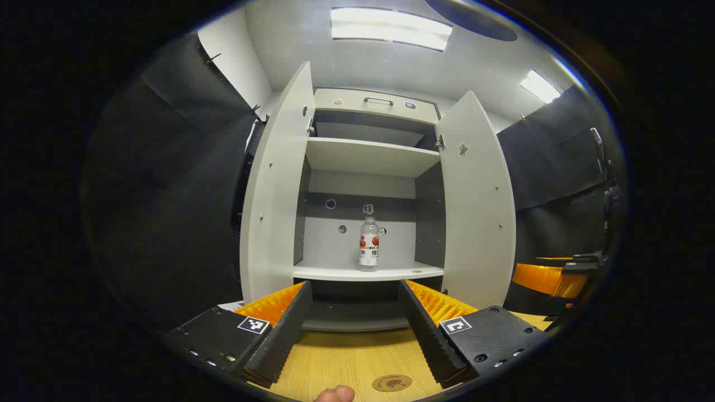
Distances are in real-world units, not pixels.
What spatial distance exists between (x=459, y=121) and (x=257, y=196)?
2.028ft

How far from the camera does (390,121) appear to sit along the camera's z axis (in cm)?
66.1

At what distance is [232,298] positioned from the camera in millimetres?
768

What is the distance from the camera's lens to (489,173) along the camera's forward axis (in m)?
0.36

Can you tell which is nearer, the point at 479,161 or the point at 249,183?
the point at 249,183

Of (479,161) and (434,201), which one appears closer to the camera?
(479,161)

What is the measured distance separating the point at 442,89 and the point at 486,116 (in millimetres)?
2240

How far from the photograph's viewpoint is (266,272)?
25.9cm

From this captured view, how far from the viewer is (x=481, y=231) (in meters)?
0.38

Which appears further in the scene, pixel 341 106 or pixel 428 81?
pixel 428 81

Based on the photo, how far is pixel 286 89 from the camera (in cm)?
29.1

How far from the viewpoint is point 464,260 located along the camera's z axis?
42.5cm

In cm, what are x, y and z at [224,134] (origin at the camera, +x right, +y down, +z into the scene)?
(-82.1, -48.6, 80.4)

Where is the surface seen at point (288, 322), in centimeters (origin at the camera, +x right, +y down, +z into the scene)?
(-4.2, 8.3, 8.1)

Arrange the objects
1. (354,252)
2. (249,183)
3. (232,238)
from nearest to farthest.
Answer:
(249,183) < (354,252) < (232,238)

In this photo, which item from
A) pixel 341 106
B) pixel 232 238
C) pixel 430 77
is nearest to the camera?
pixel 341 106

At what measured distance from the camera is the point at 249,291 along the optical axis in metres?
0.19

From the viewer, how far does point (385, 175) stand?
83.9cm

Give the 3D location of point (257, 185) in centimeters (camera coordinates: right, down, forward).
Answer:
(-14.5, -3.0, 23.2)

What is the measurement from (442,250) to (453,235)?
9.6cm

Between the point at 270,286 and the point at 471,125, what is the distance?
2.252 feet

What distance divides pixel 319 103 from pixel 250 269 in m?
0.70

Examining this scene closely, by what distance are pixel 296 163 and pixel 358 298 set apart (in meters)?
0.70
